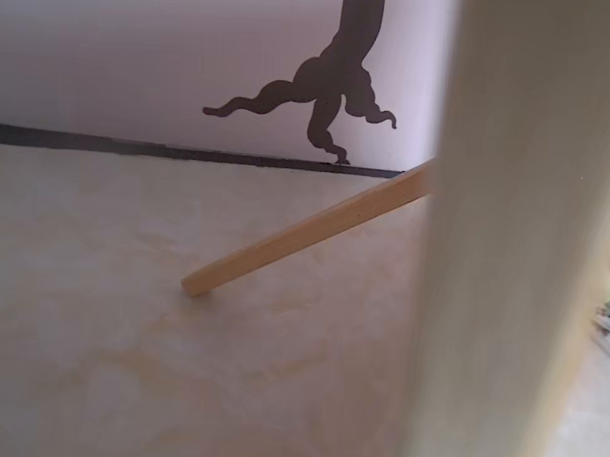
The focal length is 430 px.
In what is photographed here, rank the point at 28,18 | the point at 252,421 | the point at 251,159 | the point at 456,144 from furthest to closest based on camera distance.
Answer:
the point at 251,159, the point at 28,18, the point at 252,421, the point at 456,144

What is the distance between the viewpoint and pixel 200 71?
45.3 cm

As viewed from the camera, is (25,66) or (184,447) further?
(25,66)

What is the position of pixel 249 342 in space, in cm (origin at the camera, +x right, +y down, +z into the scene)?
(-3.8, 8.1, 34.0)

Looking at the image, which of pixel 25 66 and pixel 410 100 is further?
pixel 410 100

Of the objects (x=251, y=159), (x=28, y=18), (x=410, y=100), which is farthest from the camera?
(x=410, y=100)

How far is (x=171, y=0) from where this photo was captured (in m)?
0.405

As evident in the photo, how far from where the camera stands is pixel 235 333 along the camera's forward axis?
34.0cm

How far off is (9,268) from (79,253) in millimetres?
36

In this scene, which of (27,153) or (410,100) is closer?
(27,153)

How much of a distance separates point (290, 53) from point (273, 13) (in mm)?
43

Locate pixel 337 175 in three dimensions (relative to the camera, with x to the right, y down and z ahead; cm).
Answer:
(4.5, -6.2, 55.1)

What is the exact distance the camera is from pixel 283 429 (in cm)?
30.1

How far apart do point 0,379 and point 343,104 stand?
0.400 meters

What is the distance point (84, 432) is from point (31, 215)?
0.501 ft

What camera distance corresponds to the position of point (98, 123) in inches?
17.73

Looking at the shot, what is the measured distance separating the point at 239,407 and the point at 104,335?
9.1 centimetres

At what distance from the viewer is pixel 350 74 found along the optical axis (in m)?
0.519

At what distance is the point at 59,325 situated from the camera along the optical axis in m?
0.305

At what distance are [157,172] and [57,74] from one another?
94 mm

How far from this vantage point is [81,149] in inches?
16.76

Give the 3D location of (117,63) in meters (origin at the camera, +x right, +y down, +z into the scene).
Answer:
(-0.145, -0.126, 0.423)

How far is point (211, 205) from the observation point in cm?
42.5
